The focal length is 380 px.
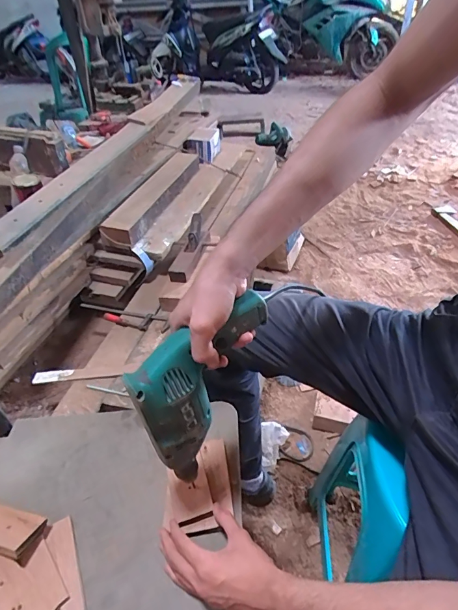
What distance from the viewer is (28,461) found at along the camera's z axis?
602 mm

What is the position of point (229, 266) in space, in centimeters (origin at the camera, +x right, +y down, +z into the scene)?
(0.1, -3.9, 38.6)

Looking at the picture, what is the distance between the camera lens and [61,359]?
1.40m

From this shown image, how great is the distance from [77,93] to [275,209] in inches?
97.72

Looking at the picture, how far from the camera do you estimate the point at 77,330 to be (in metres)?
1.54

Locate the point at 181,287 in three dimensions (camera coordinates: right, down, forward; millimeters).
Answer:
(-156, -57, 1258)

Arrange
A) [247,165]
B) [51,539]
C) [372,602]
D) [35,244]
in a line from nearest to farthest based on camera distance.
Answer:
[372,602], [51,539], [35,244], [247,165]

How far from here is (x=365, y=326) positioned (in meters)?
0.55

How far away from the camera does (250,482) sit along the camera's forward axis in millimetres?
851

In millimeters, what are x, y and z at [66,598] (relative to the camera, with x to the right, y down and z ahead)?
(-196, 353, 455)

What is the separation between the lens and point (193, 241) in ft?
4.55

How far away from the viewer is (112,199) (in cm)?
147.8

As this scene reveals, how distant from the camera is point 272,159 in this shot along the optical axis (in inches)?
91.34

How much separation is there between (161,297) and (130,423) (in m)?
0.66

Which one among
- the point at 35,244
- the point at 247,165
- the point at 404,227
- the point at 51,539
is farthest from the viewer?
the point at 247,165

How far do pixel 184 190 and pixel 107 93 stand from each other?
2.693 feet

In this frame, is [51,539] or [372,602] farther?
[51,539]

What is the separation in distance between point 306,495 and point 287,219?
2.603 feet

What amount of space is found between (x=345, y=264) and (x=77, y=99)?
1.93 m

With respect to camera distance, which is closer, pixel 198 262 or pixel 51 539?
pixel 51 539

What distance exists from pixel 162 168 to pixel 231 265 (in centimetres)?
151.7

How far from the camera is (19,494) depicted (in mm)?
559

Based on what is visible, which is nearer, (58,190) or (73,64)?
(58,190)
